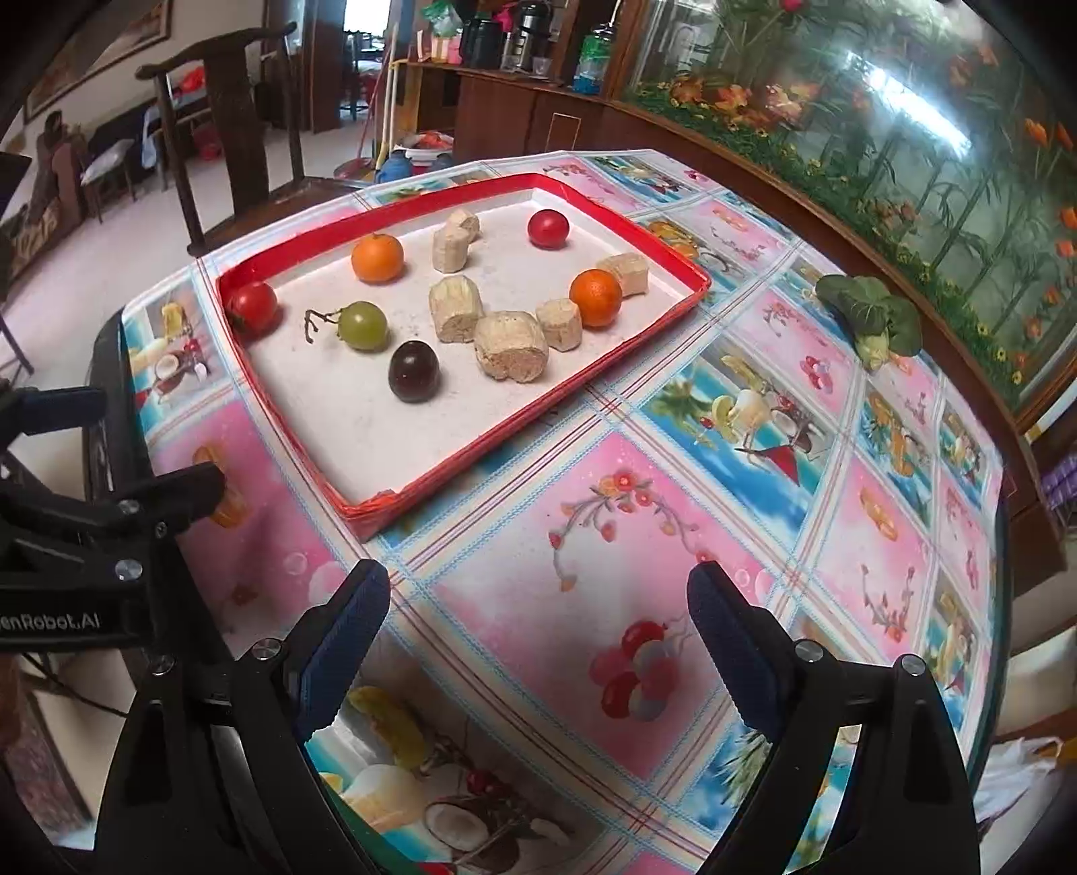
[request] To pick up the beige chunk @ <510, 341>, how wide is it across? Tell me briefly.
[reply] The beige chunk @ <510, 341> is roughly 3.5 cm across.
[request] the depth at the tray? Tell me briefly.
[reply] Along the camera's viewing axis, the tray is 17.6 cm out.
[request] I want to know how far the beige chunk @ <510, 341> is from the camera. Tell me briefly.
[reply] The beige chunk @ <510, 341> appears at a camera distance of 19.1 cm.
